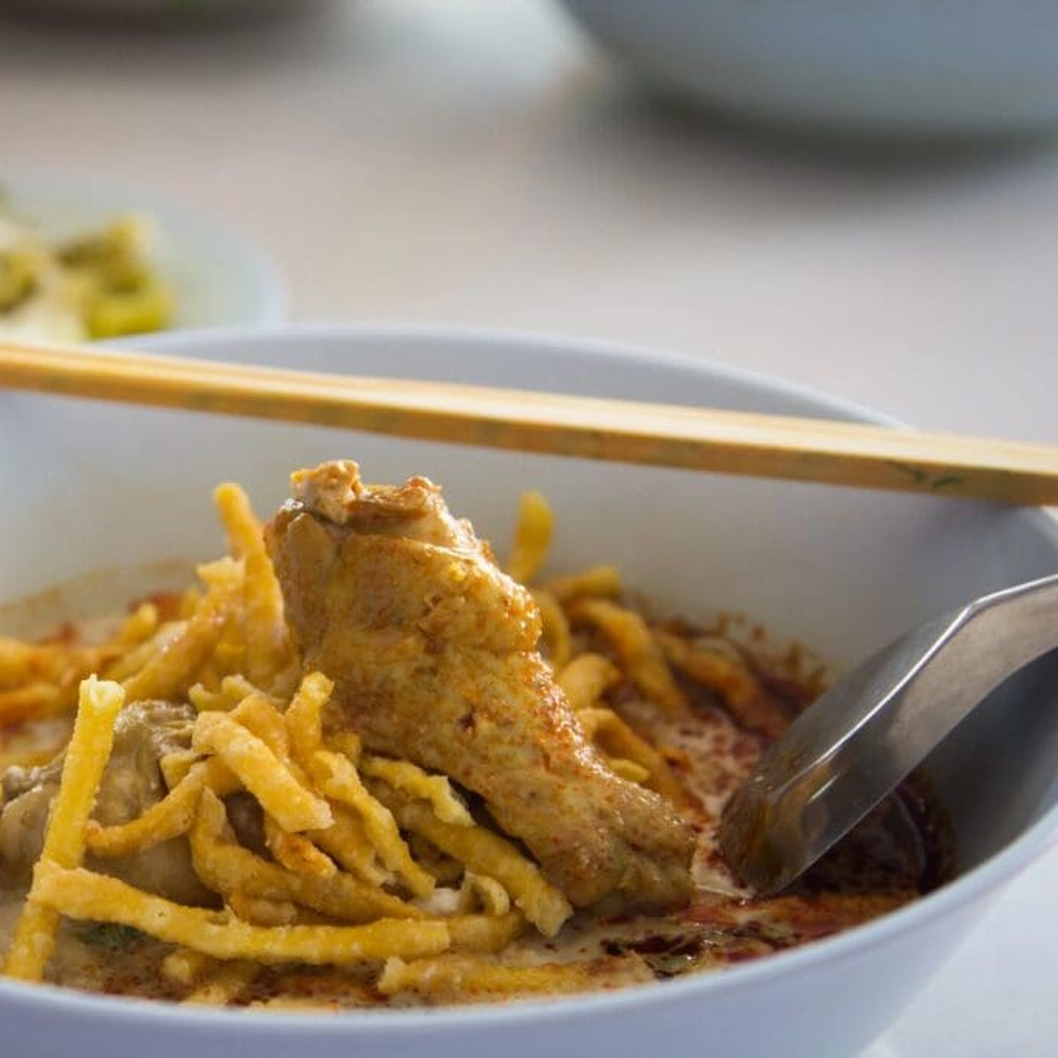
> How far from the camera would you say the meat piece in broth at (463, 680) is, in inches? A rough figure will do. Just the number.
13
